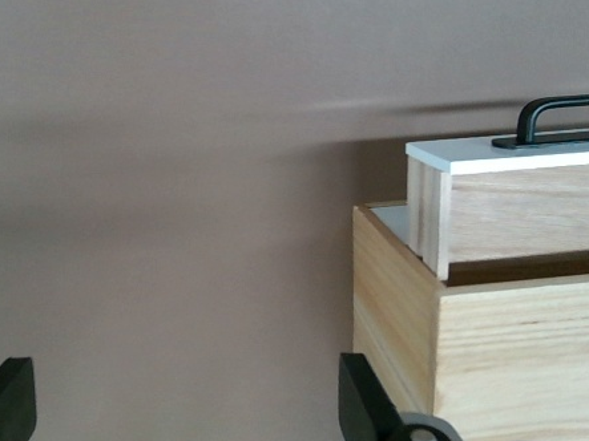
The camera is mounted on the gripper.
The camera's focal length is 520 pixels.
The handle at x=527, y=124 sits 33.1 centimetres from the gripper's fingertips.
